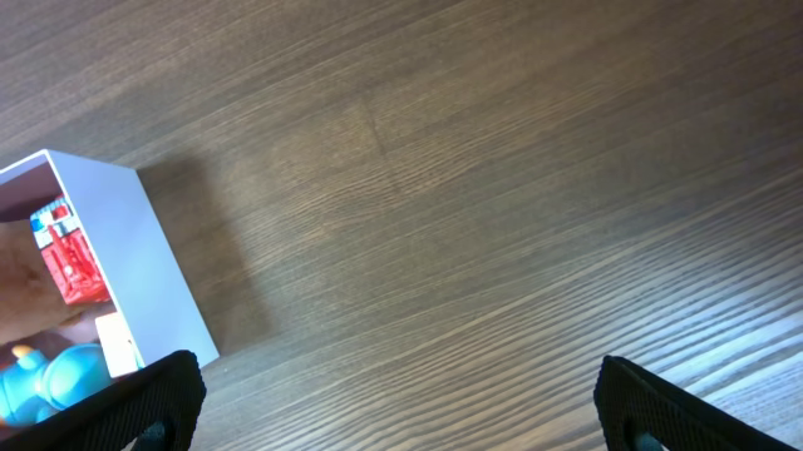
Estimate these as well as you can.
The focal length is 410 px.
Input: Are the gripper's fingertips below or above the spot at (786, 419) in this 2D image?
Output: Above.
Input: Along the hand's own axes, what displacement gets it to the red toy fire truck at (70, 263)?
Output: 0.246 metres left, 0.081 metres down and 0.188 metres forward.
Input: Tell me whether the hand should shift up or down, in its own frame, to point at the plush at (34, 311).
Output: Down.
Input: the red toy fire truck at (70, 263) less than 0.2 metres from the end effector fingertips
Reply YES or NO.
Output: NO.
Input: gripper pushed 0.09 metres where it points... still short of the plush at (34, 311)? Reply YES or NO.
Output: YES.
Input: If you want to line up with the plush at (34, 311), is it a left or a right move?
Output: Left.
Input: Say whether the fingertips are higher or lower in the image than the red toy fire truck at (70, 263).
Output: Lower.
